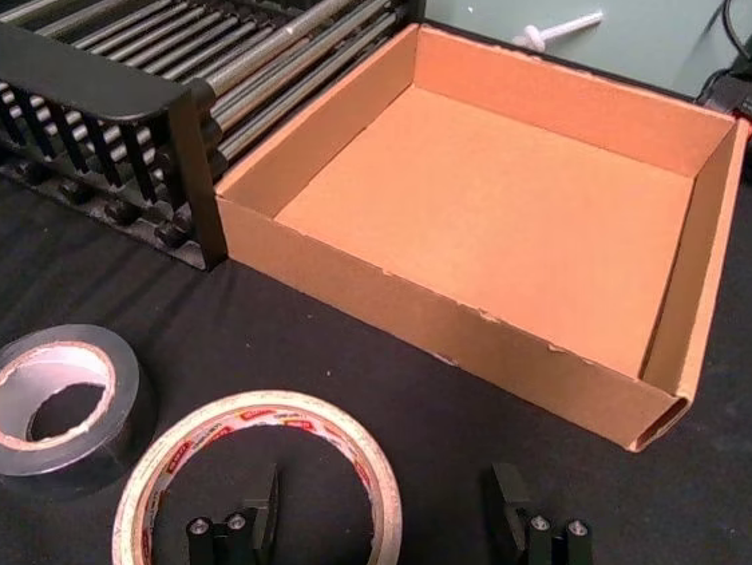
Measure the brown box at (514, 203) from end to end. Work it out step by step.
Physical size ~ 20.3 cm
Edges: (311, 105), (713, 300)
Size in the image = sqrt((713 - 311)**2 + (300 - 105)**2) = 447 px
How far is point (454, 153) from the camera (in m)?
0.315
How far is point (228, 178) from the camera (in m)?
0.232
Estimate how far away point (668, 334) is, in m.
0.216
